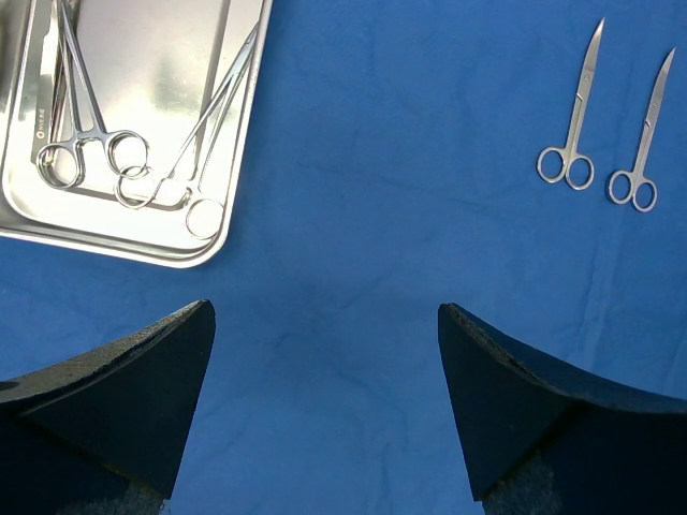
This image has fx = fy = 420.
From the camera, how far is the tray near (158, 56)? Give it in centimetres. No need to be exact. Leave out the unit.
28
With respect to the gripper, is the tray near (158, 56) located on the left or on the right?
left
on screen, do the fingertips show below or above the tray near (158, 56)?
below
